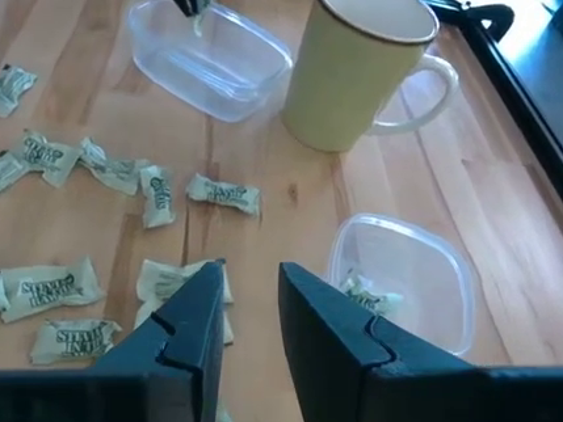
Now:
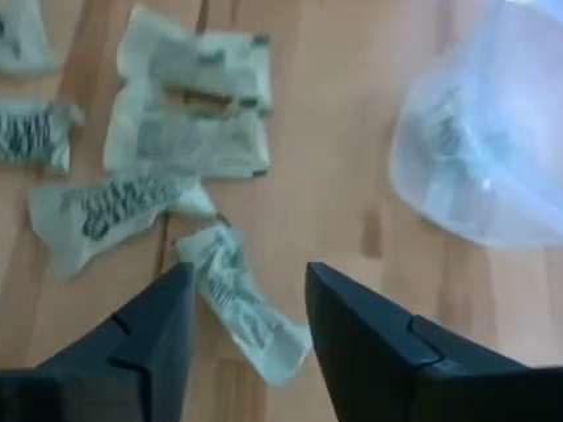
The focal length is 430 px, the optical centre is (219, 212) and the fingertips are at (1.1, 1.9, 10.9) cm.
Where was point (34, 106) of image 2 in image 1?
[92, 324]
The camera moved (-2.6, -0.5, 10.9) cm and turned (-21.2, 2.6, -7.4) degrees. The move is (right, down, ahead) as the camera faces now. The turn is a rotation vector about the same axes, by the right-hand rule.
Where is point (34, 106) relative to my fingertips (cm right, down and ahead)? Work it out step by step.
Match in image 1: (92, 324)
Lens distortion: small
With the camera's turn undone = (92, 324) rotated by (21.2, -2.6, 7.4) degrees = (70, 145)
Disparity in y = 145 − 106 = 39 px
Pixels from centre = 145 − 212 = -67 px
Depth = (focal length × move down − pixels from centre × move ahead) / disparity = (430 × (-0.5) − (-67) × 10.9) / 39 = (-215 − (-730.3)) / 39 = 515.3 / 39 = 13.2 cm
Right of the camera = (x − centre x) × depth / focal length = (34 − 219) × 13.2 / 430 = -5.7 cm
Down from the camera = (y − centre y) × depth / focal length = (106 − 212) × 13.2 / 430 = -3.3 cm
From the fingertips = (right, down, depth) − fingertips = (-5.7, -3.3, 13.2) − (1.1, 1.9, 10.9) = (-6.8, -5.2, 2.3) cm
Between the fingers? no
